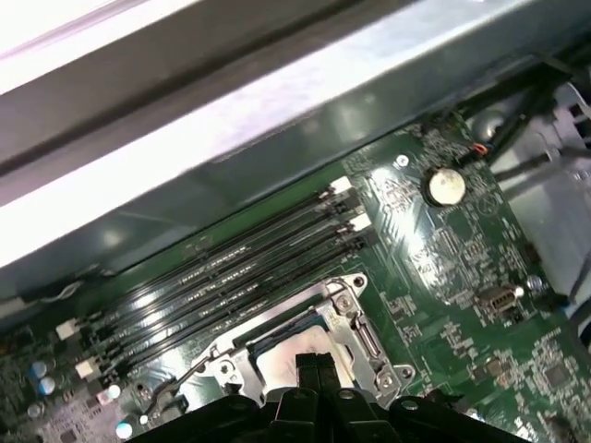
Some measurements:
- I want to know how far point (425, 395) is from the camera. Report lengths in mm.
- 197mm.
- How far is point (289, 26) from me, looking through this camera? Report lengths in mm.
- 46mm.
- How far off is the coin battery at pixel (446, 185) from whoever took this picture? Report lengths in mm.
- 196mm.
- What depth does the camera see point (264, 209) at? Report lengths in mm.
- 193mm.
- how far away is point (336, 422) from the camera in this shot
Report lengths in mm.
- 98mm.
